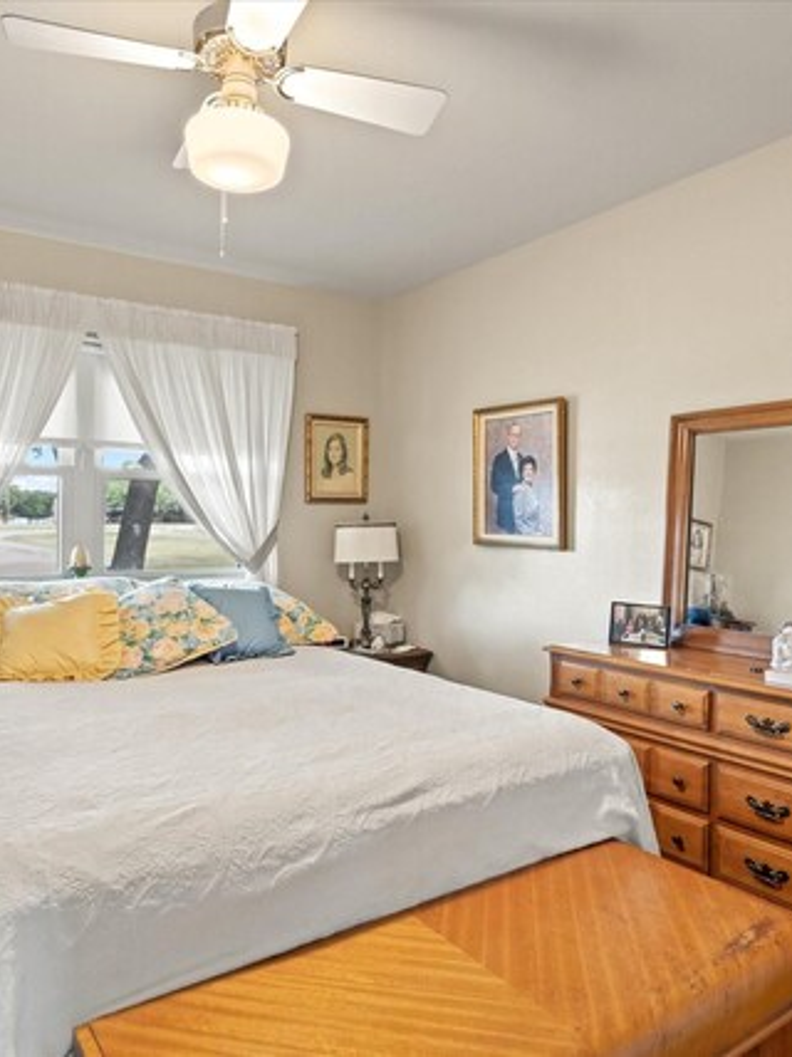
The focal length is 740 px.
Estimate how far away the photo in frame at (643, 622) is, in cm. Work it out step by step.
Endpoints: (608, 625), (671, 625)
Physical span ≈ 23.9 cm
Span in pixels = 671 - 608 = 63 px
Distance = focal length * physical span / span in pixels = 740 * 23.9 / 63 = 280.7 cm
